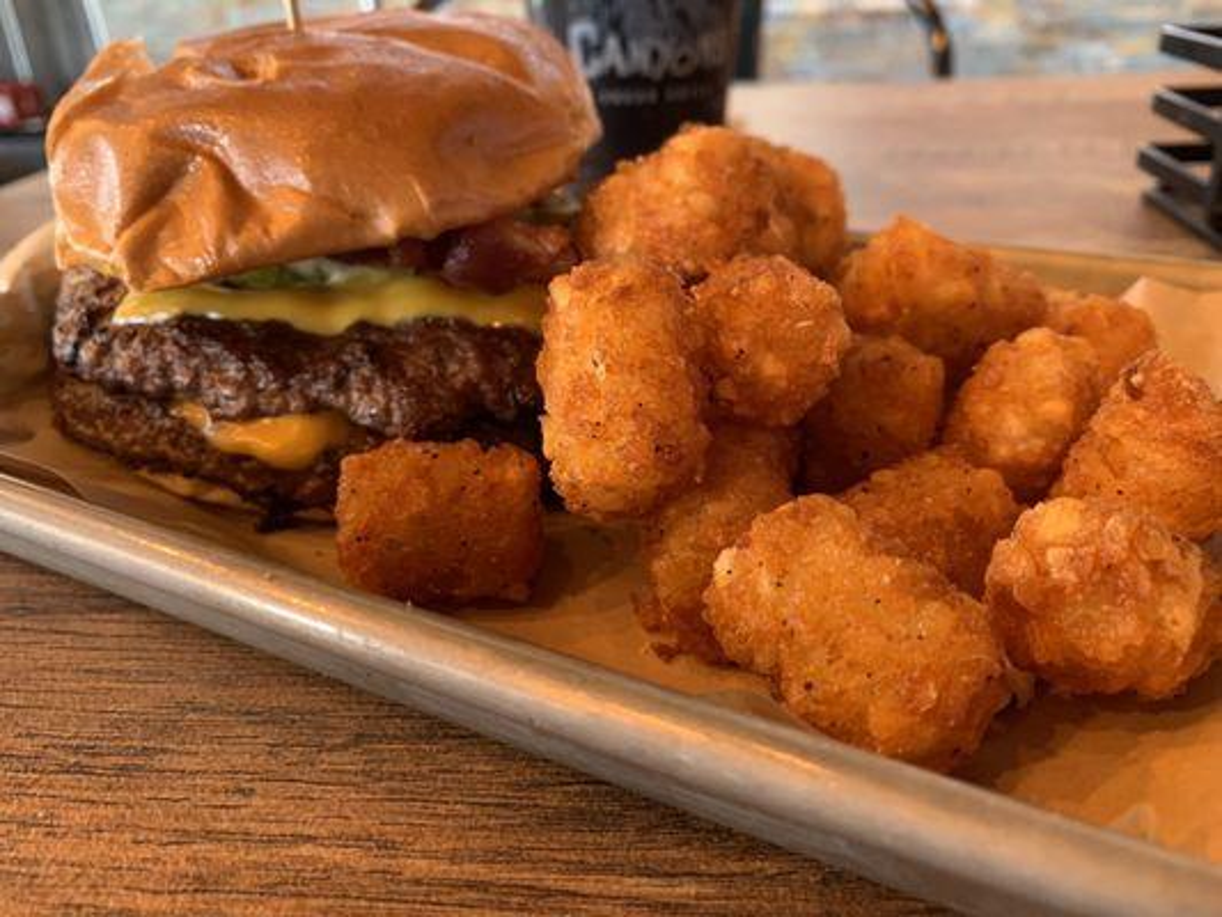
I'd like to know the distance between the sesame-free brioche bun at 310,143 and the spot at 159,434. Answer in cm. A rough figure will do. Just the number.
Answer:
7
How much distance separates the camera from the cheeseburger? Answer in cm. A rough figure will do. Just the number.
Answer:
31
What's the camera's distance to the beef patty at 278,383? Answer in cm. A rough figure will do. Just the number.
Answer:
32
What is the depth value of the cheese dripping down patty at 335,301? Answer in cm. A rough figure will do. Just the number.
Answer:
33
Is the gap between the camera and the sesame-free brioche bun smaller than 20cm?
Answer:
no
